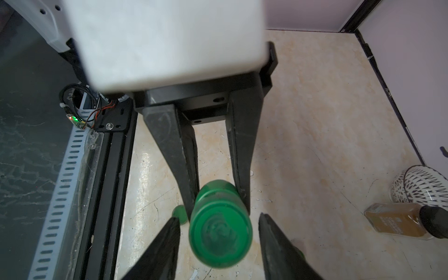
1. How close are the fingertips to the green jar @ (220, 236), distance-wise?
1.6 centimeters
